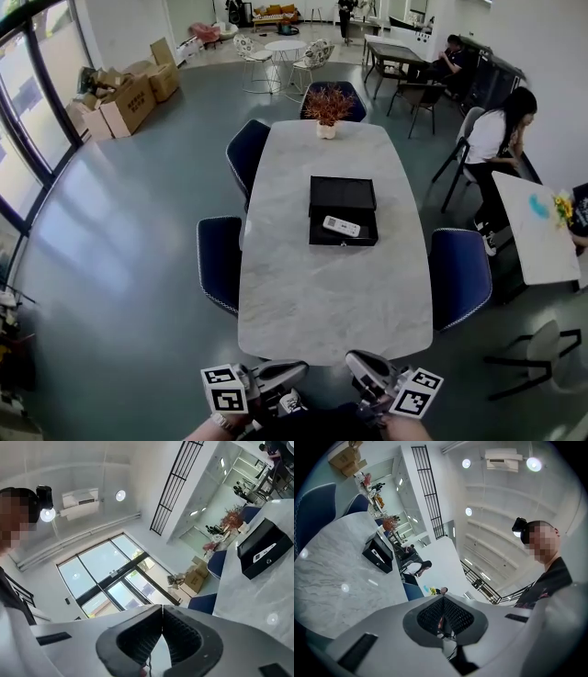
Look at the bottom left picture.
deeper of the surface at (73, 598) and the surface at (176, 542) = surface at (176, 542)
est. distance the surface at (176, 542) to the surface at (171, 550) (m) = 0.69
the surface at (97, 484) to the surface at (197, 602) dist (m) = 5.01
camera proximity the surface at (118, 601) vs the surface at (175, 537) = surface at (118, 601)
